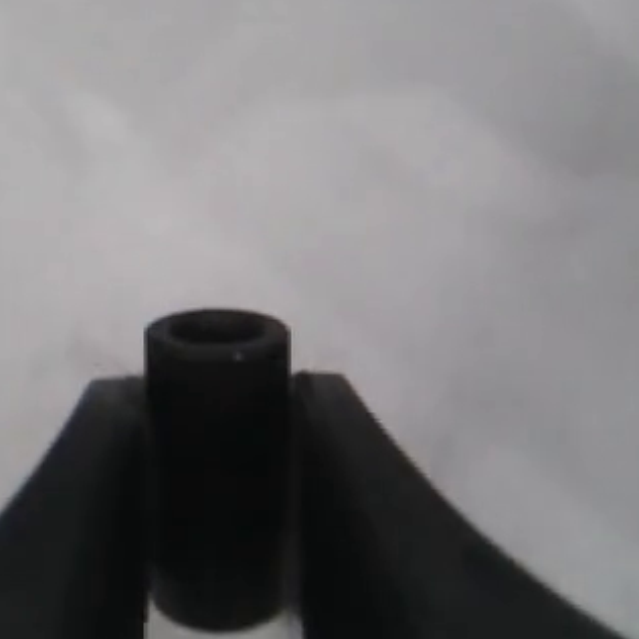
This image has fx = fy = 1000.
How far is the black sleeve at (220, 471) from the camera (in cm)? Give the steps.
Actual span ≈ 3.6 cm
Endpoints: (215, 309), (226, 632)
Apparent span = √((226 − 215)² + (632 − 309)²) = 323 px
Distance from the camera = focal length × actual span ÷ apparent span = 1000 × 3.6 ÷ 323 = 11.1 cm
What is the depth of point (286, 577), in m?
0.113
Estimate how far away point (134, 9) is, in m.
0.457
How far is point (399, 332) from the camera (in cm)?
42.7
